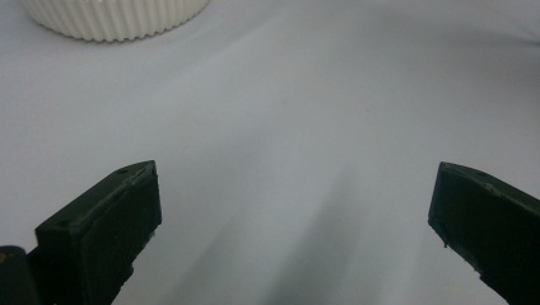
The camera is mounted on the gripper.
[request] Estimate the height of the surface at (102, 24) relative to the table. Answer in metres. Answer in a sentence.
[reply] It's 0.019 metres up.
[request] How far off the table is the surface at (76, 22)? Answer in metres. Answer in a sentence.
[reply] Its height is 0.020 metres.
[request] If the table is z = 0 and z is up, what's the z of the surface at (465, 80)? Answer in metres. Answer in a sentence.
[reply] It's 0.000 metres up.
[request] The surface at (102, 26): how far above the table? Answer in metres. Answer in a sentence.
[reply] It's 0.018 metres up.
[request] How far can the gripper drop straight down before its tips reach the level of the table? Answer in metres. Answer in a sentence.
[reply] I'd estimate 0.038 metres.
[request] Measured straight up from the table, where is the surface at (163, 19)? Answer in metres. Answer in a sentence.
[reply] It's 0.015 metres up.
